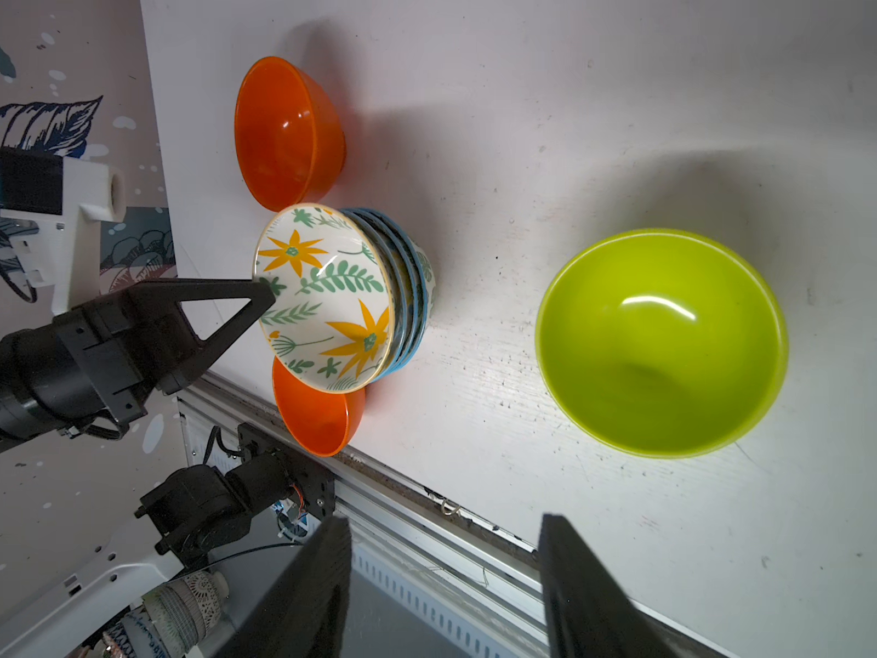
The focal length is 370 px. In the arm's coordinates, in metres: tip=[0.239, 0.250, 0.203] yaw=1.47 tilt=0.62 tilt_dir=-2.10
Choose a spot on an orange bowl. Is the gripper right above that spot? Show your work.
Orange bowl: pixel (290, 140)
Spot straight below the gripper: (588, 362)
Offset right in the image ≈ -0.279 m
Offset up in the image ≈ 0.151 m
Image right, in the arm's axes = (cos(yaw), sin(yaw)) = (cos(1.47), sin(1.47)) = (0.101, 0.995)
Image up, in the arm's axes = (-sin(yaw), cos(yaw)) = (-0.995, 0.101)
Move = offset right * image right + offset up * image up = -0.279 * (0.101, 0.995) + 0.151 * (-0.995, 0.101) = (-0.178, -0.262) m
New position = tip + move = (0.239, 0.250) + (-0.178, -0.262) = (0.061, -0.012) m
Distance to move = sqrt((-0.178)^2 + (-0.262)^2) = 0.317 m
Lined up (within 0.02 m)? 0.317 >= 0.02, so no
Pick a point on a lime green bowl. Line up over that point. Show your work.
Lime green bowl: pixel (662, 339)
Spot straight below the gripper: (588, 362)
Offset right in the image ≈ 0.037 m
Offset up in the image ≈ 0.015 m
Image right, in the arm's axes = (cos(yaw), sin(yaw)) = (cos(1.47), sin(1.47)) = (0.101, 0.995)
Image up, in the arm's axes = (-sin(yaw), cos(yaw)) = (-0.995, 0.101)
Move = offset right * image right + offset up * image up = 0.037 * (0.101, 0.995) + 0.015 * (-0.995, 0.101) = (-0.011, 0.038) m
New position = tip + move = (0.239, 0.250) + (-0.011, 0.038) = (0.228, 0.288) m
Distance to move = sqrt((-0.011)^2 + 0.038^2) = 0.040 m
Already lined up (within 0.02 m)? 0.040 >= 0.02, so no
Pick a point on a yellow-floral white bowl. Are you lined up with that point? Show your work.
Yellow-floral white bowl: pixel (326, 325)
Spot straight below the gripper: (588, 362)
Offset right in the image ≈ -0.186 m
Offset up in the image ≈ 0.006 m
Image right, in the arm's axes = (cos(yaw), sin(yaw)) = (cos(1.47), sin(1.47)) = (0.101, 0.995)
Image up, in the arm's axes = (-sin(yaw), cos(yaw)) = (-0.995, 0.101)
Move = offset right * image right + offset up * image up = -0.186 * (0.101, 0.995) + 0.006 * (-0.995, 0.101) = (-0.025, -0.184) m
New position = tip + move = (0.239, 0.250) + (-0.025, -0.184) = (0.214, 0.066) m
Distance to move = sqrt((-0.025)^2 + (-0.184)^2) = 0.186 m
Lined up (within 0.02 m)? 0.186 >= 0.02, so no
